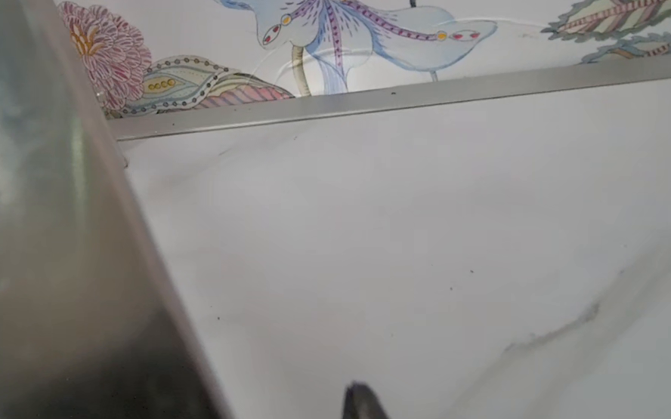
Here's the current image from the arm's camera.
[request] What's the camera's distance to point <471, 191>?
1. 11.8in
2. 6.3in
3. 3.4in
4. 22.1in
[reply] 1. 11.8in
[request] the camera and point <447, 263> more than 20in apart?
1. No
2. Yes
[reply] 1. No
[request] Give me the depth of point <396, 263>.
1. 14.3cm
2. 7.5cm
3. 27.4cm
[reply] 3. 27.4cm
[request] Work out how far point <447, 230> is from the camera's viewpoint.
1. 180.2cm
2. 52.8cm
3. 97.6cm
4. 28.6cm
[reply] 4. 28.6cm
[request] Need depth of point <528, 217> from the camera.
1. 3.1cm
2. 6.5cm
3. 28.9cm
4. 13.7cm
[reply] 3. 28.9cm
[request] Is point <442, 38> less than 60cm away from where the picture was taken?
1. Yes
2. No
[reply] 1. Yes
